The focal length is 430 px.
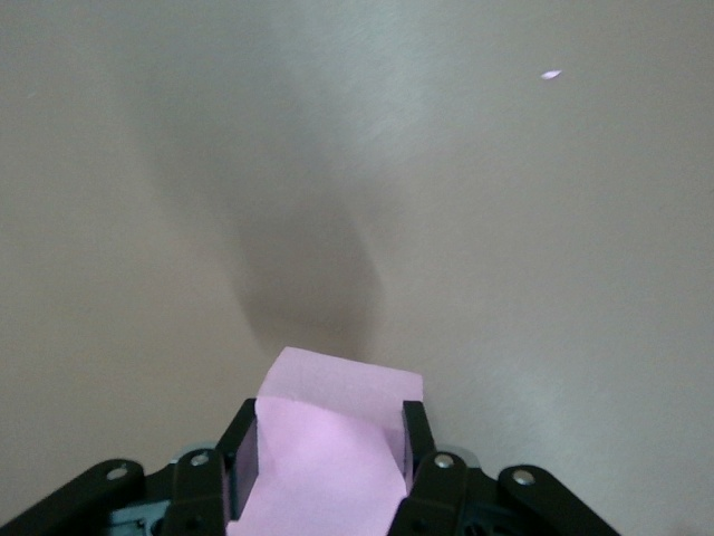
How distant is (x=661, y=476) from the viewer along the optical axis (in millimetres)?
258

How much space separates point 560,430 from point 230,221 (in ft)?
0.790

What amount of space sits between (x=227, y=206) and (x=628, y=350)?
0.845 feet

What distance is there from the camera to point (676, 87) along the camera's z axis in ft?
0.775

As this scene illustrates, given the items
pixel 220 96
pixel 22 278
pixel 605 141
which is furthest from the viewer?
pixel 22 278

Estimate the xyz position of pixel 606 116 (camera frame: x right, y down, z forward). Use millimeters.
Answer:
(138, -88, 241)

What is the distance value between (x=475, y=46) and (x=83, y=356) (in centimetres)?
32.0

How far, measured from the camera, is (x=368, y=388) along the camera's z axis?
16.4 centimetres

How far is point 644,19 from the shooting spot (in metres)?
0.235

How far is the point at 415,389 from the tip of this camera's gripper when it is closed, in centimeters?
3.7

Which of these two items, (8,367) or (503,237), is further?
(8,367)

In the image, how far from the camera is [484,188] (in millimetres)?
253

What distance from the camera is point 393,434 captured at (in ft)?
0.455

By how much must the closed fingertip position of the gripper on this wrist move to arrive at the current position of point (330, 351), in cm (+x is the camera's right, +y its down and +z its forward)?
(-0.8, -1.3, 10.9)

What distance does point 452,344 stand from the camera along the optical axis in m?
0.264

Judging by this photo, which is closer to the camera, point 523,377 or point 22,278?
point 523,377

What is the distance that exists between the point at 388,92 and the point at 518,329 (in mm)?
160

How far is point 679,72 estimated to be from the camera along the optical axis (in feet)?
0.772

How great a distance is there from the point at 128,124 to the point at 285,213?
116 mm

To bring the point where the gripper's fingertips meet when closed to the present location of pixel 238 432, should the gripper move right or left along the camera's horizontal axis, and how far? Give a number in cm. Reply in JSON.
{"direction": "left", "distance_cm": 2.7}

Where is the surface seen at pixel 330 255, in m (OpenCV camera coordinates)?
(-0.018, -0.011, 0.267)

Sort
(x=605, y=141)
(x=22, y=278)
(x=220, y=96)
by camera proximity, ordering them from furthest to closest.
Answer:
(x=22, y=278)
(x=220, y=96)
(x=605, y=141)

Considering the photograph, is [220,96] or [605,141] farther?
[220,96]

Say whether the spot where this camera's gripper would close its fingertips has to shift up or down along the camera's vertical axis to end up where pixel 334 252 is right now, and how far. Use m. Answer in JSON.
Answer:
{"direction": "up", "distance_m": 0.074}

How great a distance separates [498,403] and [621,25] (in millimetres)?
226

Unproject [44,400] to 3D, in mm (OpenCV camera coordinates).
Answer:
(-222, 89, 300)

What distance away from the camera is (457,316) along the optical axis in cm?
26.2
